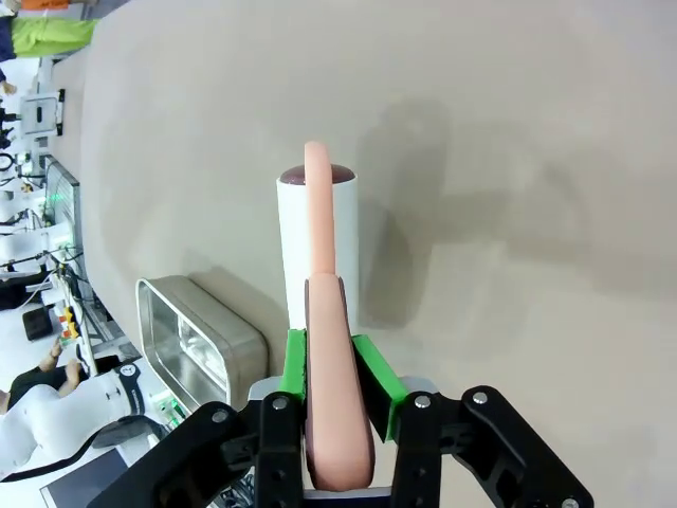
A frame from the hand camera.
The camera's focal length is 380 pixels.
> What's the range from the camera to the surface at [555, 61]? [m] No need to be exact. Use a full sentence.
The surface at [555, 61] appears at a camera distance of 0.16 m.
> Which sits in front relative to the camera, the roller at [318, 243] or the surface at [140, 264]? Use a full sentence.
Of the roller at [318, 243] and the surface at [140, 264], nearest the camera position is the roller at [318, 243].
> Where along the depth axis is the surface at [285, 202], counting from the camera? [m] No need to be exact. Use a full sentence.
The range from the camera to the surface at [285, 202] is 0.19 m.
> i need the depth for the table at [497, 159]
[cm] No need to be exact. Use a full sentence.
The table at [497, 159] has a depth from the camera of 19 cm.
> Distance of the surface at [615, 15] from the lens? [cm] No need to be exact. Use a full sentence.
The distance from the camera to the surface at [615, 15] is 13 cm.
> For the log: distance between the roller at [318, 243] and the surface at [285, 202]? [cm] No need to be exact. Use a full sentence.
The real-world distance between the roller at [318, 243] and the surface at [285, 202] is approximately 4 cm.
